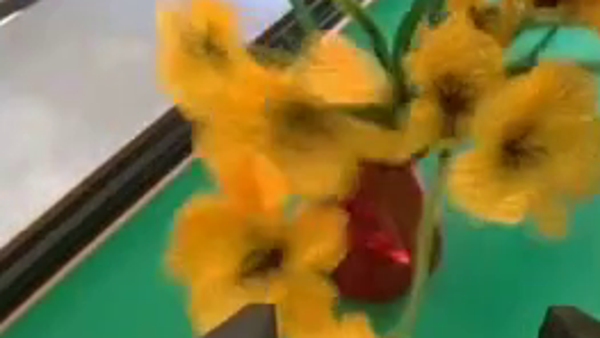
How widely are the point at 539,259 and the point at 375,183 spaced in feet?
0.39

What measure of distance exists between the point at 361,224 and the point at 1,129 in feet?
4.99

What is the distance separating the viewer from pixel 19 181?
158.0 cm

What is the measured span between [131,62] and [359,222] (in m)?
1.57

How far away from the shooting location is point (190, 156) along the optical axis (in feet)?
1.41

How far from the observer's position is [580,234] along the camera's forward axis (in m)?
0.39

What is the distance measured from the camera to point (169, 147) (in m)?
0.42

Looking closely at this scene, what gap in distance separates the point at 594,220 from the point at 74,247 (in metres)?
0.28

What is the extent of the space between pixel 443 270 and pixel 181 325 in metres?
0.14

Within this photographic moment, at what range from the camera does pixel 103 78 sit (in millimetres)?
1784

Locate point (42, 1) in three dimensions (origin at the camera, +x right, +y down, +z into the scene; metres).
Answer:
(-0.667, -0.433, 1.990)

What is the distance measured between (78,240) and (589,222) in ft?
0.90

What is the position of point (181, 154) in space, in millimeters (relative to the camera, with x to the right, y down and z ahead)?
(-66, -8, 424)

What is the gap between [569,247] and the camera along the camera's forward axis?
387mm

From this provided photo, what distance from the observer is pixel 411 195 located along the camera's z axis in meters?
0.33

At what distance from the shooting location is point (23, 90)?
5.785 feet

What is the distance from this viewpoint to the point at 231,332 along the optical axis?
92 mm

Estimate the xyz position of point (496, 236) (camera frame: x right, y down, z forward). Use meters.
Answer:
(0.106, 0.037, 0.393)
